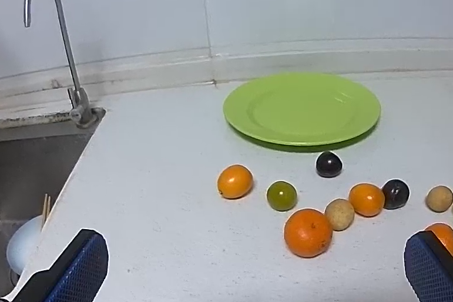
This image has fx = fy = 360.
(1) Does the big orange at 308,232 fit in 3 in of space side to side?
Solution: Yep.
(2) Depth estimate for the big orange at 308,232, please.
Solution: 28.0 cm.
